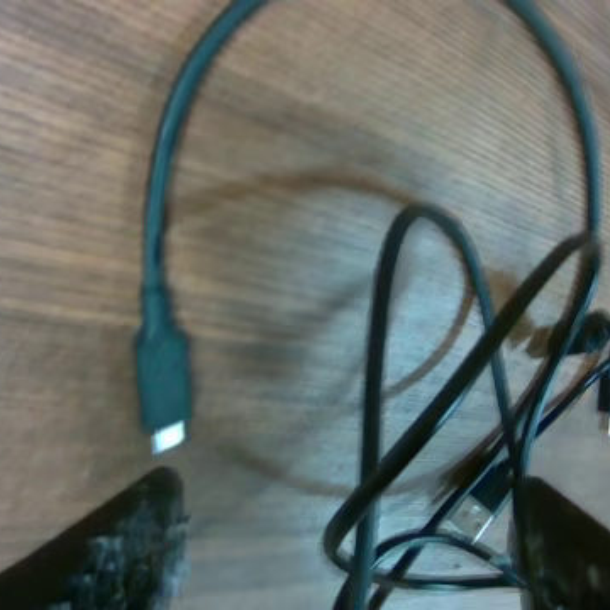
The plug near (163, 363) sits 13.0 cm from the camera.
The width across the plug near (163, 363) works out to 1.2 cm.
